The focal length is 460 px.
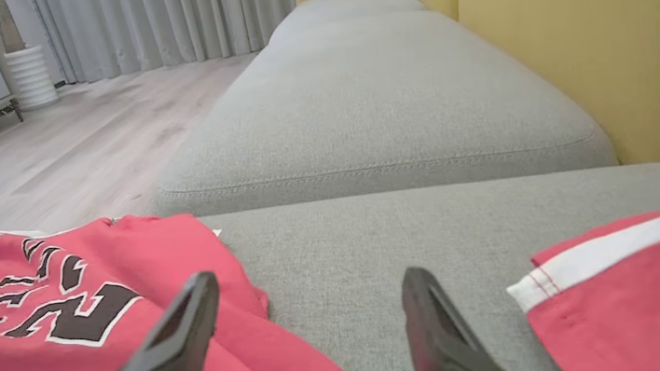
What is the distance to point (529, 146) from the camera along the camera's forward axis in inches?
20.21

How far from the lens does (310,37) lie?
3.823 feet

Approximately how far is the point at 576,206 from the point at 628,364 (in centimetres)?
17.8

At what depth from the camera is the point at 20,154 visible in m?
2.07

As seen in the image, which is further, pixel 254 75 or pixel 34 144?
pixel 34 144

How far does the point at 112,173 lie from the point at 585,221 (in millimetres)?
1647

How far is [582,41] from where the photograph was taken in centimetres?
64.9

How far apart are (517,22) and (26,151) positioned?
6.949ft

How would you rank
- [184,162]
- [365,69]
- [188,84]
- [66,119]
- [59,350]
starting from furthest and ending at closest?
[188,84]
[66,119]
[365,69]
[184,162]
[59,350]

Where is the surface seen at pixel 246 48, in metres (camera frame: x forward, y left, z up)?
(3.558, 0.627, 1.015)

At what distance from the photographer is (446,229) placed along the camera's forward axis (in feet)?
0.97

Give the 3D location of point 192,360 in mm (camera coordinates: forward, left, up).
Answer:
(86, 27, -34)

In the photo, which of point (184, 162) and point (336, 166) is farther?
point (184, 162)

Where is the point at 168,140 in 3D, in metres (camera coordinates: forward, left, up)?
(1.899, 0.667, 0.185)

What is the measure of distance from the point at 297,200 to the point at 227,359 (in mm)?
353

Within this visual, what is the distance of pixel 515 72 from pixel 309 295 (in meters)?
0.57

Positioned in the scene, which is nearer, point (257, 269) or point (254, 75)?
point (257, 269)

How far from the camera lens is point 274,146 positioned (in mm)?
564

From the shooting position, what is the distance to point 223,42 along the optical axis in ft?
11.62

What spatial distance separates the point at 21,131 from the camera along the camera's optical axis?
2500 millimetres

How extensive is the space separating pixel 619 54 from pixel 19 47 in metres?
3.41

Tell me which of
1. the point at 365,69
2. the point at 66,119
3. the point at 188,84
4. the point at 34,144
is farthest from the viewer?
the point at 188,84

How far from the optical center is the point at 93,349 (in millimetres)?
186
